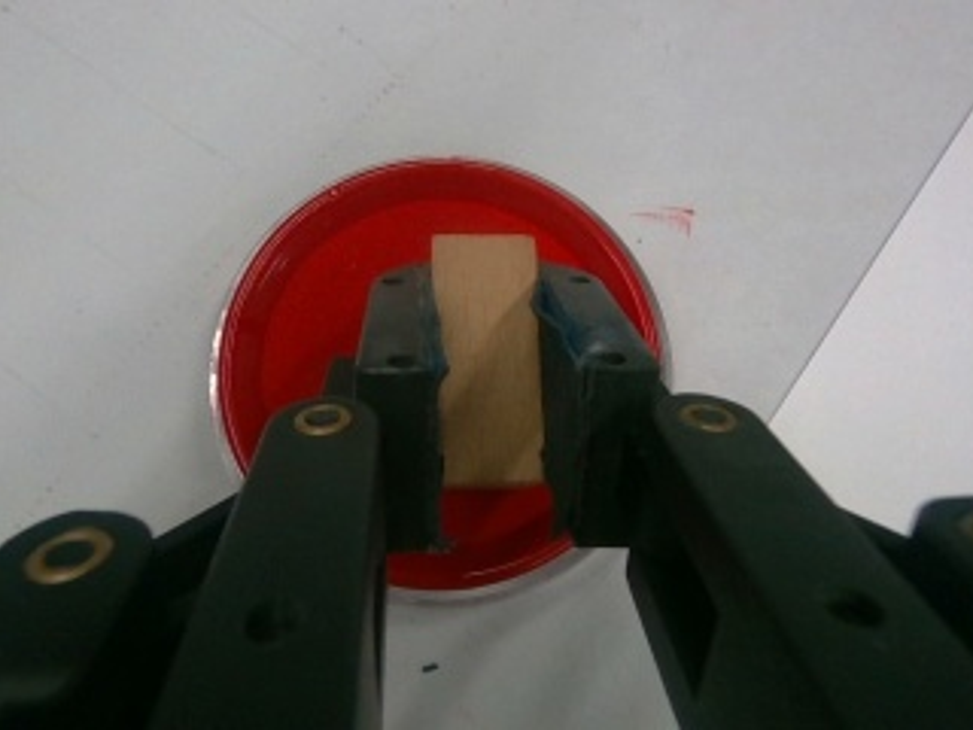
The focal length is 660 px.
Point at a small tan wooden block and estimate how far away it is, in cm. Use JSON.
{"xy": [484, 266], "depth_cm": 8.8}
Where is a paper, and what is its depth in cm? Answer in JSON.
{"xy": [938, 409], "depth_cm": 12.5}
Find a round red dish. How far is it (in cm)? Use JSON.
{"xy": [360, 232], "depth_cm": 12.0}
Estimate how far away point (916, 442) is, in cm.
12.4
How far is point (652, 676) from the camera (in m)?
0.115
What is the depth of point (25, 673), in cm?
4.7
